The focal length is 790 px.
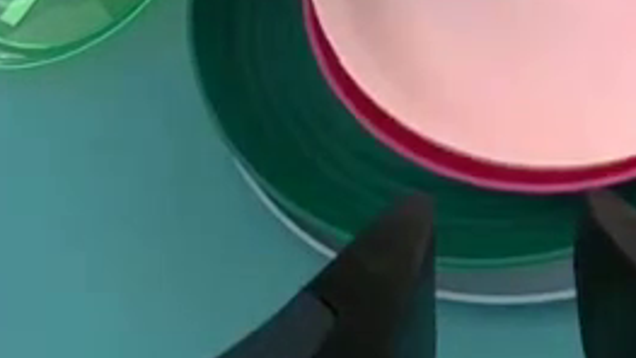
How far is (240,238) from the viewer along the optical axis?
341 millimetres

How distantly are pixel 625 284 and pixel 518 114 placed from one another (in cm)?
21.2

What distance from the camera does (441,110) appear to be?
0.299 meters

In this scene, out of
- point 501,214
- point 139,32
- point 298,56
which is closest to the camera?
point 501,214

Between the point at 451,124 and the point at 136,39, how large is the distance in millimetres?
177

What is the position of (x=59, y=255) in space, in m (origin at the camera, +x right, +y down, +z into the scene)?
(-0.111, 0.032, 0.367)

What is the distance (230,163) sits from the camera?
0.355 meters

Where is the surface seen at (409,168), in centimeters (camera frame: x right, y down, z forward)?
(3.5, -0.4, 29.3)

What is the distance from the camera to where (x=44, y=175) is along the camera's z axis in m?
0.385

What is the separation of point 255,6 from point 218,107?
0.169ft

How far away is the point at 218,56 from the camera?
0.338 m

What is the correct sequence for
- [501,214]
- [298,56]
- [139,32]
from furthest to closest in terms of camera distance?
[139,32] > [298,56] > [501,214]

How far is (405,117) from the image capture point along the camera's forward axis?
0.949 feet

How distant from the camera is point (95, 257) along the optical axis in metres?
0.361

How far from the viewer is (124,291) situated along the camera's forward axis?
0.350 meters

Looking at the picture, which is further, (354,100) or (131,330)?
(131,330)

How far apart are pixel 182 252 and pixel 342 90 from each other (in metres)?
0.102

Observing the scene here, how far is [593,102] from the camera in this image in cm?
28.2

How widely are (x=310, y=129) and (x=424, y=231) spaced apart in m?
0.228

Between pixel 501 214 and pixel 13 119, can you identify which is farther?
pixel 13 119

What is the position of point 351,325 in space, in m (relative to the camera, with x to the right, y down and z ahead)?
(0.003, 0.012, 0.069)

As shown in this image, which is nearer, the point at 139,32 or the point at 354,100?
the point at 354,100

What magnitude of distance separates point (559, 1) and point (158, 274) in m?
0.202
